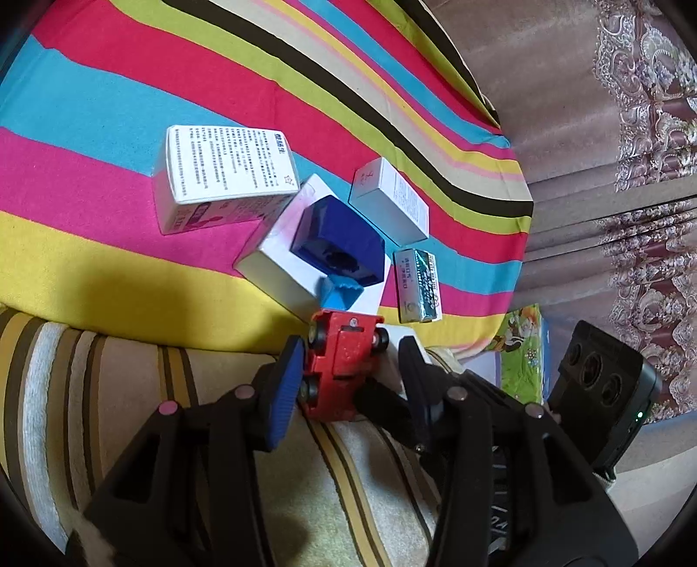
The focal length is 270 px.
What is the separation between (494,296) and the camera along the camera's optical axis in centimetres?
45.9

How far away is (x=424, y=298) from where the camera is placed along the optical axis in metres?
0.245

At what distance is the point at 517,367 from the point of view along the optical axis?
0.725 meters

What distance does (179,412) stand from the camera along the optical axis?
6.2 centimetres

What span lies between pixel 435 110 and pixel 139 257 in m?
0.614

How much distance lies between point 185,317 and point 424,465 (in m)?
0.132

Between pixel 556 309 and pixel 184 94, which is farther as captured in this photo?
pixel 556 309

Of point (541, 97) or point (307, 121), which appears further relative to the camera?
point (541, 97)

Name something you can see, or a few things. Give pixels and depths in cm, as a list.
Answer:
- red toy car [344, 367]: 11.3 cm
- printed pink-and-white box [218, 174]: 9.9 cm

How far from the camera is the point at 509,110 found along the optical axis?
1.783 ft

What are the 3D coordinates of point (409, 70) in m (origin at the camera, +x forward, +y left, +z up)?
(0.437, -0.122, 0.431)

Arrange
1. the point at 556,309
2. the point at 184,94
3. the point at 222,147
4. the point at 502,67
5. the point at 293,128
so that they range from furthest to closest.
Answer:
the point at 556,309
the point at 502,67
the point at 293,128
the point at 184,94
the point at 222,147

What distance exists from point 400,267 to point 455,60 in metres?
0.541

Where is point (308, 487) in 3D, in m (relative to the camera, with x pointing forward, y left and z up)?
(0.084, 0.018, -0.087)

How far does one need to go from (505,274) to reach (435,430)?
19.46 inches

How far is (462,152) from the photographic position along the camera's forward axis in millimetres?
541

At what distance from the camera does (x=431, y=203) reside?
14.88 inches

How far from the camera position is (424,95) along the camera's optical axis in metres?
0.474
